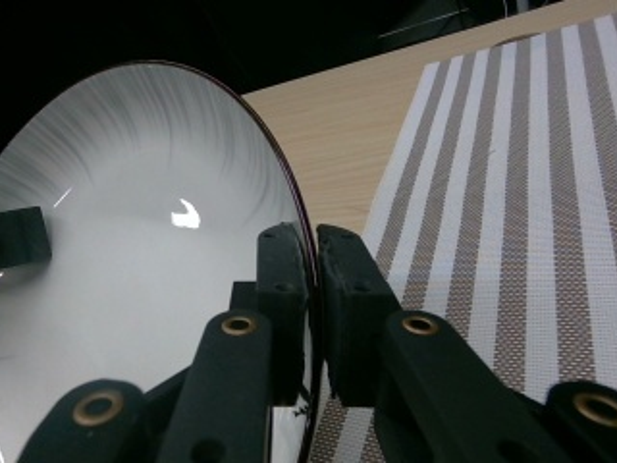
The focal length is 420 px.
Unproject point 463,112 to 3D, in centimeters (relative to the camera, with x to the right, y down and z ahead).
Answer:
(12.3, -9.5, 34.7)

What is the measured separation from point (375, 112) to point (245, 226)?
0.31m

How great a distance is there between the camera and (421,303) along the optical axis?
22.2cm

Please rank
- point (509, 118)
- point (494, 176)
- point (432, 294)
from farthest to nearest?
point (509, 118)
point (494, 176)
point (432, 294)

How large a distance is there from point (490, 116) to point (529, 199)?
106 millimetres

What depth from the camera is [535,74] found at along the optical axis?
35.0 centimetres

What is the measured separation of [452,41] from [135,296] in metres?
0.45

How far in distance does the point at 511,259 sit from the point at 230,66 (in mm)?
1581

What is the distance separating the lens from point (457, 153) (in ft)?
1.01

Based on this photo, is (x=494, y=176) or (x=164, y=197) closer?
(x=164, y=197)

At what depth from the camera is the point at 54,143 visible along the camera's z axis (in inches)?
6.61

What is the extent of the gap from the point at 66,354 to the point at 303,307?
5.50 inches

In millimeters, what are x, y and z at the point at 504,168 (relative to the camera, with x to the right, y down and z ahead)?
(123, -40, 277)

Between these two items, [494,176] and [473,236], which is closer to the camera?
[473,236]

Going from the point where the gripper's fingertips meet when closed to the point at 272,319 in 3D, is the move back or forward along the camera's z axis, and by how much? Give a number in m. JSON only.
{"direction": "back", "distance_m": 0.038}

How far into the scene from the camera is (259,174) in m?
0.13

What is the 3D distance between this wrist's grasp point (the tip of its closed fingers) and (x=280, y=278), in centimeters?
3.4

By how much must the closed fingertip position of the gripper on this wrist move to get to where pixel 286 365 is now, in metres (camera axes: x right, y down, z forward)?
(-0.002, 0.018, -0.037)

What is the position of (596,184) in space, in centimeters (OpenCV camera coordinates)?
(15.4, -2.5, 24.0)

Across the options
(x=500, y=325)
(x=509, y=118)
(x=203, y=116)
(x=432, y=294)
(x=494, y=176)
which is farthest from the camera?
(x=509, y=118)

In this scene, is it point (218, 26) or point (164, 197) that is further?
point (218, 26)

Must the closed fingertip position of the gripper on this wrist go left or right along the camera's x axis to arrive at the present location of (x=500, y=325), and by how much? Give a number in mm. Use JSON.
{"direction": "right", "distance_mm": 88}

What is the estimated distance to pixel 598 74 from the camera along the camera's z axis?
31.7cm

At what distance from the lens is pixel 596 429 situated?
5.4cm

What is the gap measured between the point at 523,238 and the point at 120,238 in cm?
20.0

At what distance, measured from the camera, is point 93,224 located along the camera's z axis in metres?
0.17

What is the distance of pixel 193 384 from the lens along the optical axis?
2.15 inches
